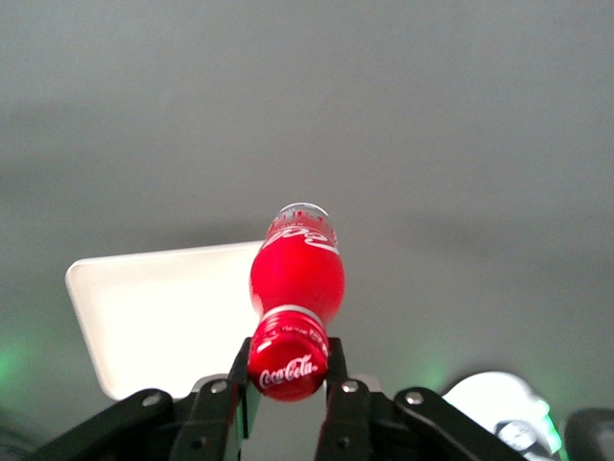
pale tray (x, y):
(158, 307)
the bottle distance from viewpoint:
15 centimetres.
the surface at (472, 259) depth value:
53 centimetres.
